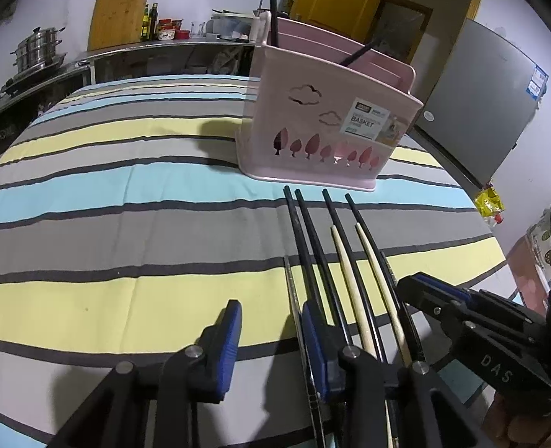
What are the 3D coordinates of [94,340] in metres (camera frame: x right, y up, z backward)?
(-0.094, -0.058, -0.084)

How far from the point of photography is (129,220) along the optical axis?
137mm

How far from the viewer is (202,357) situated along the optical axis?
7.0 centimetres

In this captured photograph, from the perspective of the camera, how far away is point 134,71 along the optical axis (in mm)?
973

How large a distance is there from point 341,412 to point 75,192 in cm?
24.0

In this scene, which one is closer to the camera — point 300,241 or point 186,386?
point 186,386

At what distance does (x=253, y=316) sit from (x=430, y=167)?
38.2cm

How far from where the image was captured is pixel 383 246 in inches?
7.12

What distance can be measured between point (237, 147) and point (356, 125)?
0.370 ft

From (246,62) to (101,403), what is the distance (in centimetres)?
181.5

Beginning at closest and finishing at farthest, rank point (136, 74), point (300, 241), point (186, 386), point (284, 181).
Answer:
1. point (186, 386)
2. point (300, 241)
3. point (284, 181)
4. point (136, 74)

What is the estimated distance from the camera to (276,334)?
4.55 inches

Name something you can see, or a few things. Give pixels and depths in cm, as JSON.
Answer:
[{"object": "chopsticks", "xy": [348, 269], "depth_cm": 15.4}, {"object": "striped bench", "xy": [120, 197], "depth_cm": 14.7}, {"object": "pink basket", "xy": [326, 120], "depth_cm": 16.9}]

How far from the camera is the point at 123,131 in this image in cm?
20.4

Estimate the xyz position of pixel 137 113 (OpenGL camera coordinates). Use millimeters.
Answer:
(-170, 143, -234)

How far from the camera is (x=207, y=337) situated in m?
0.083

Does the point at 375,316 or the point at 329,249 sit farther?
the point at 329,249

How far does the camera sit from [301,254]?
0.154m
